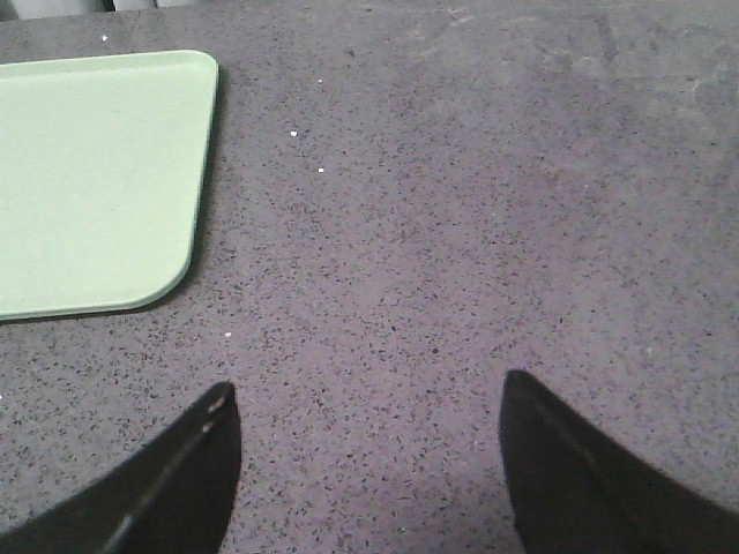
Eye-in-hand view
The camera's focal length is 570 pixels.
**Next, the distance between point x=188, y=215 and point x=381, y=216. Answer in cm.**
12.4 cm.

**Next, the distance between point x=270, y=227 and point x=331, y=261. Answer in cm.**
5.1 cm.

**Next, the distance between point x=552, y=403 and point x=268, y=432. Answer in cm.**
21.5 cm.

